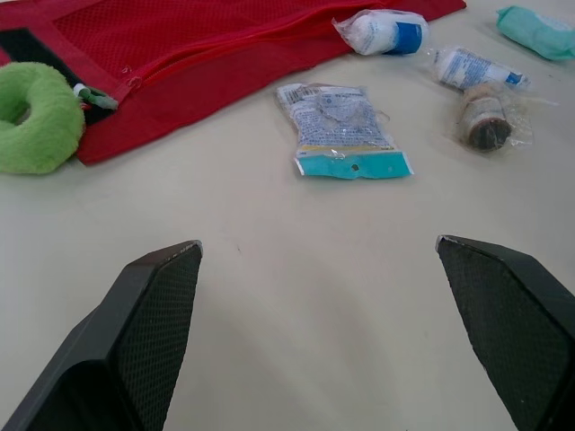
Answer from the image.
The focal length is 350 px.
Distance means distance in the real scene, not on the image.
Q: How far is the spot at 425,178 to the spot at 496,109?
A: ~9cm.
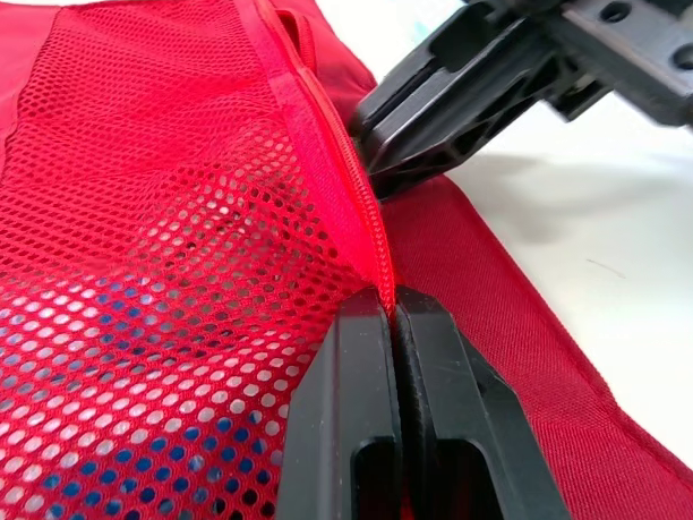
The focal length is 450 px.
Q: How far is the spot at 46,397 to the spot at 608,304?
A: ~14cm.
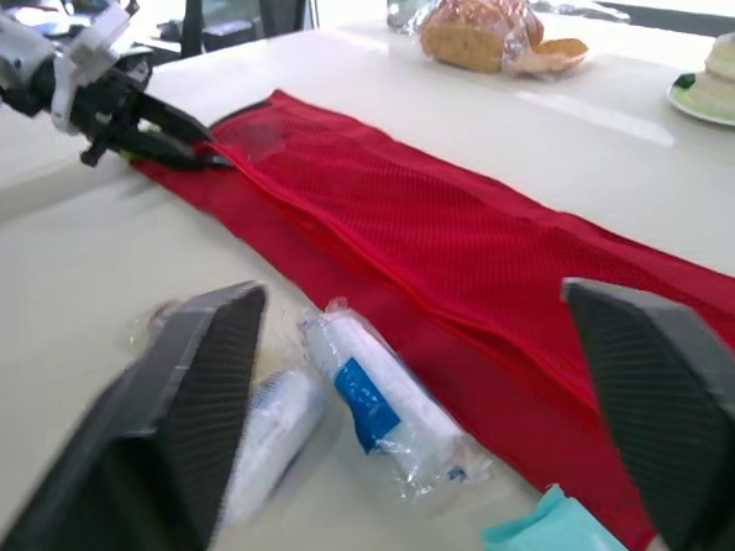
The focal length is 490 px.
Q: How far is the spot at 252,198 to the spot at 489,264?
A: ~20cm.
